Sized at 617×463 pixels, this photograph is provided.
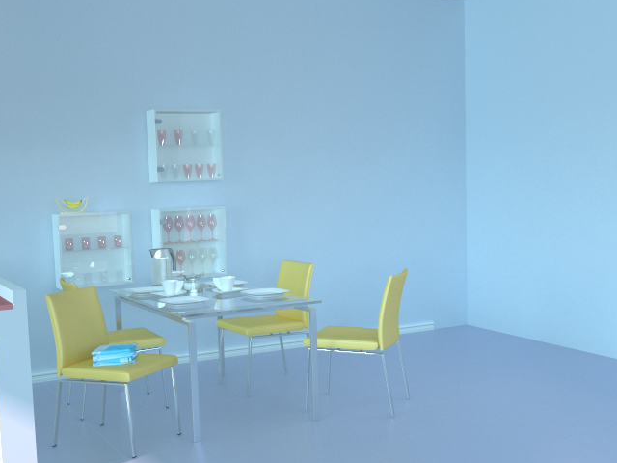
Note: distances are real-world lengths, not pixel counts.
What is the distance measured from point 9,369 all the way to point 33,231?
208cm

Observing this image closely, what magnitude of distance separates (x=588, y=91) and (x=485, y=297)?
1774 millimetres

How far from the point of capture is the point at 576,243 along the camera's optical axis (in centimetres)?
566

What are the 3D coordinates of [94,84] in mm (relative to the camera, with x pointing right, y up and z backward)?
(-1313, 903, -5252)

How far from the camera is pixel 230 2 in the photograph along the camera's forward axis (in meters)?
5.68

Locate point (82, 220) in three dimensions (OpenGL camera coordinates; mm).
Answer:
(-1355, 67, -5080)

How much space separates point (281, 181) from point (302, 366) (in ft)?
4.28

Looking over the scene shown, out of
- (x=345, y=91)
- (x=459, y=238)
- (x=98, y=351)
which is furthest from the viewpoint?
(x=459, y=238)

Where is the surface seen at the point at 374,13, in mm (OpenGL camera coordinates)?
(469, 1558, -6225)

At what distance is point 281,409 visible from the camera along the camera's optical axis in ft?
14.4

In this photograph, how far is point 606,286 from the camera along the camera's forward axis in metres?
5.44

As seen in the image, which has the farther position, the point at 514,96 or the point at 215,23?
the point at 514,96

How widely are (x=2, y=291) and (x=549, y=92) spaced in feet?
12.9

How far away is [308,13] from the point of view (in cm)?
596

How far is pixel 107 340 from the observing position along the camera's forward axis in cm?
409

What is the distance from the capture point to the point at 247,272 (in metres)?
5.81

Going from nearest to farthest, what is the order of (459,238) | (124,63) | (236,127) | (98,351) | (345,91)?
(98,351)
(124,63)
(236,127)
(345,91)
(459,238)

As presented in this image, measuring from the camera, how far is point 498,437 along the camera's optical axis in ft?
12.6

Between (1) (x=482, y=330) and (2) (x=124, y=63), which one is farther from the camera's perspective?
(1) (x=482, y=330)

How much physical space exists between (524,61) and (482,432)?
306 cm

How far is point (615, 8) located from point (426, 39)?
1.49 meters

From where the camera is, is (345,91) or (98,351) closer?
(98,351)

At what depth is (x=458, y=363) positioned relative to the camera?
538cm
